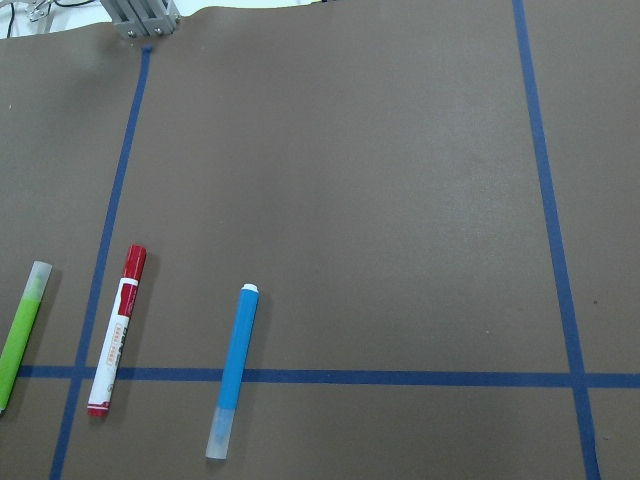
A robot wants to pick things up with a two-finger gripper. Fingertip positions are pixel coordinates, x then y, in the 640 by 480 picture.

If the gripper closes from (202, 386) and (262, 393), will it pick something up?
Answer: Yes

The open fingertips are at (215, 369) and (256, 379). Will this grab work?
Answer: Yes

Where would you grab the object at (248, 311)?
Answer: [[215, 364], [258, 370]]

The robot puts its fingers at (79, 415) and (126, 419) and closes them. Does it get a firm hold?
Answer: No

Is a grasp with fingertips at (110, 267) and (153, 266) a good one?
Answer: No

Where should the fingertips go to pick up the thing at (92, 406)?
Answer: [[103, 325], [140, 327]]

